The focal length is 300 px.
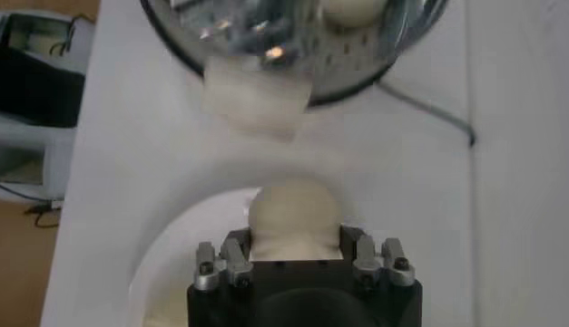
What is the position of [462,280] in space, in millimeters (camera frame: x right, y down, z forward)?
(274, 180, 449)

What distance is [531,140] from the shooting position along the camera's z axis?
0.421m

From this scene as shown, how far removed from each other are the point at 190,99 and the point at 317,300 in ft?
1.214

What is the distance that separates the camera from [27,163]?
38.16 inches

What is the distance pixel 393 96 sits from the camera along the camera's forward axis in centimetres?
48.7

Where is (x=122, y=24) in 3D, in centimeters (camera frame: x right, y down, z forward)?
(-23.5, -20.1, 43.6)

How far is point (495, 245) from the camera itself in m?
0.459

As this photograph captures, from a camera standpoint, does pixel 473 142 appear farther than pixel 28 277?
No

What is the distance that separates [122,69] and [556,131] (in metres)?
0.590

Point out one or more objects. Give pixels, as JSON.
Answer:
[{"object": "steamer", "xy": [295, 35]}]

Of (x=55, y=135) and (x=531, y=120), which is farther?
(x=55, y=135)

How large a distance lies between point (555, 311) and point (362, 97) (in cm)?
36.8

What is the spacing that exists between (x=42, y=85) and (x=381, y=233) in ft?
3.020

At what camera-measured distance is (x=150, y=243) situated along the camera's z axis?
0.392m

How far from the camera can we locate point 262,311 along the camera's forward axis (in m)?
0.127

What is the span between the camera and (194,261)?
390 millimetres

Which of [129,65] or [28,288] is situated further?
[28,288]

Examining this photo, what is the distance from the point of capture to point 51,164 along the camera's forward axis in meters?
0.858
